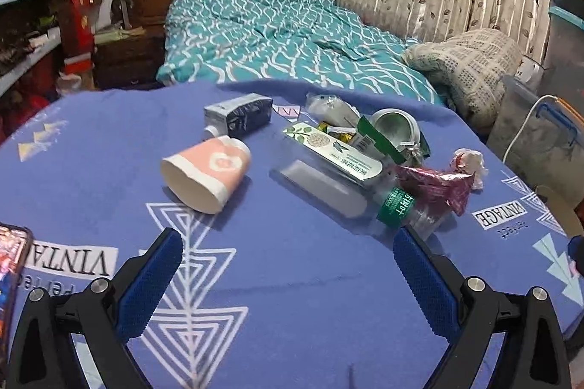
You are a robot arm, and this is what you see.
Suppose the paper cup gets packed so it sits right over the wrapper. In the photo, does the paper cup move left or right? Return JSON. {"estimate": "right"}
To push the wrapper off the nearer of the photo's left and right edges, which side of it do I poke, right or left? Return JSON. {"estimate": "left"}
